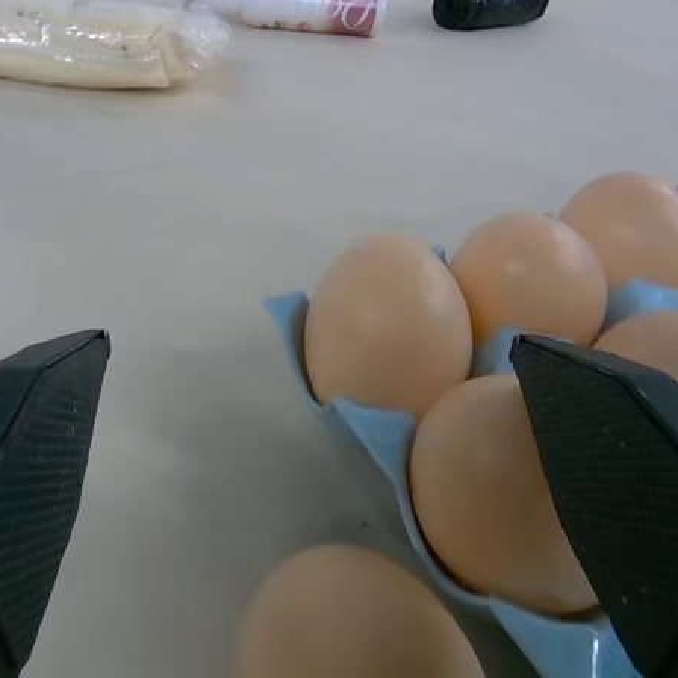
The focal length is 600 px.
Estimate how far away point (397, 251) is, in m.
0.140
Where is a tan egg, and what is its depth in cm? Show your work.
Pixel: (477, 482)
Edges: (447, 393), (524, 605)
Span in the image = sqrt((524 - 447)**2 + (605 - 393)**2) = 226 px
Real span ~ 4.0 cm
Depth = focal length * real span / span in the image = 600 * 4.0 / 226 = 10.6 cm
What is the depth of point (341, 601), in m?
0.096
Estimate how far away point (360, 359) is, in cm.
12.9
